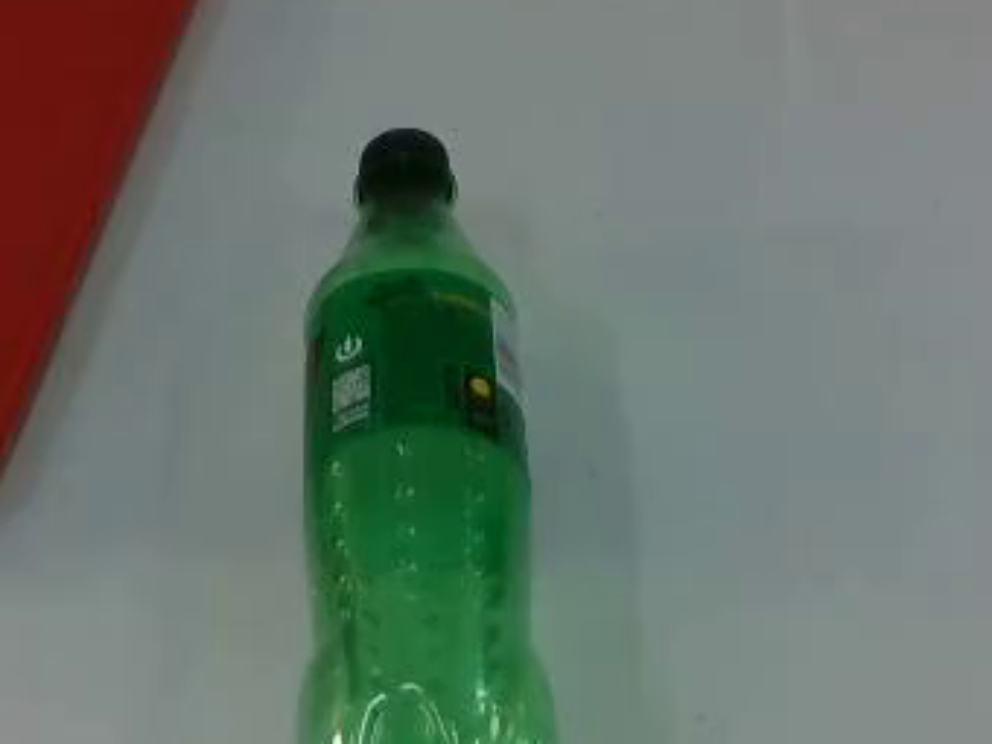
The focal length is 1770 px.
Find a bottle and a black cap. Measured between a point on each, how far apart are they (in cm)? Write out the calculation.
Bottle: pixel (427, 710), depth ≈ 41.8 cm
Black cap: pixel (401, 164), depth ≈ 54.7 cm
Difference in the image plane ≈ 15.5 cm
Depth difference = 54.7 − 41.8 = 12.9 cm
Straight-line distance = √(difference in the image plane² + depth difference²) = √(15.5² + 12.9²) = 20.2 cm
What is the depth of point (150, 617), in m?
0.492
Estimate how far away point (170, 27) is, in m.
0.659
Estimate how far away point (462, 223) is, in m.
0.588
